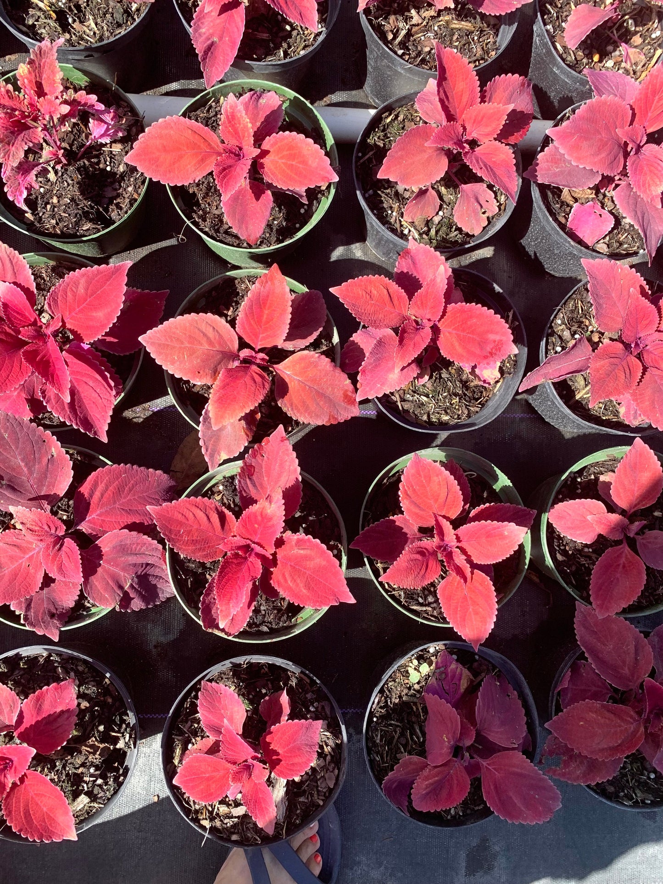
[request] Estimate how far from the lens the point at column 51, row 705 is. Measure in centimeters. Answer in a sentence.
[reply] Seen from the camera, the point at column 51, row 705 lies at a depth of 65.8 centimeters.
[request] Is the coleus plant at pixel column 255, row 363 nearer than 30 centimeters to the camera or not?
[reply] No.
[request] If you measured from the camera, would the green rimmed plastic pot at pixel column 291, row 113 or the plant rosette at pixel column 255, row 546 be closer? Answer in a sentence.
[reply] Of the plant rosette at pixel column 255, row 546 and the green rimmed plastic pot at pixel column 291, row 113, the one nearer the lens is the plant rosette.
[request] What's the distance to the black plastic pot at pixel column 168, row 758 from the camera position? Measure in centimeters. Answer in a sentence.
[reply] From the lens, the black plastic pot at pixel column 168, row 758 is about 72.9 centimeters away.
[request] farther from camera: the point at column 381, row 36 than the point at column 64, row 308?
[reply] Yes.
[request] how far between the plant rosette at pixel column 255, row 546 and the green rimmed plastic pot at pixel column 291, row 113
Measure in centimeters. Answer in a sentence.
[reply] The estimated distance from the green rimmed plastic pot at pixel column 291, row 113 to the plant rosette at pixel column 255, row 546 is 42.4 centimeters.
